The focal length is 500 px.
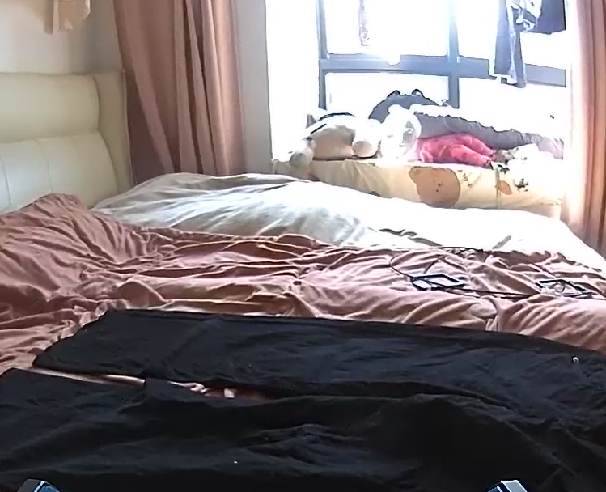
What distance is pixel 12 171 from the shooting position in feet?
4.678

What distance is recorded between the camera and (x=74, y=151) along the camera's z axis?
5.907 feet

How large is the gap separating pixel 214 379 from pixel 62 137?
4.929 ft

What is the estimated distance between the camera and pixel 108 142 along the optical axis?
6.696 ft

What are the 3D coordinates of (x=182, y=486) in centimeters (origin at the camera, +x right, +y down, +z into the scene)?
(-9.9, 19.6, 38.9)

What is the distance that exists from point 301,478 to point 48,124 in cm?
168.1

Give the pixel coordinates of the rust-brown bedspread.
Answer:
(147,272)

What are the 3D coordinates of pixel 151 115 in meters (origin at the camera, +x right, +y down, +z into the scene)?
(-0.597, -0.548, 2.029)

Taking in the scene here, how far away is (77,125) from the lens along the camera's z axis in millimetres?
1852

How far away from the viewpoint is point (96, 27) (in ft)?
6.631

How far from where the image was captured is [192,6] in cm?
190.9

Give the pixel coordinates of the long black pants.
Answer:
[318,432]

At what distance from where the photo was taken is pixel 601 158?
1.765m

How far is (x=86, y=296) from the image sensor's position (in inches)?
32.90
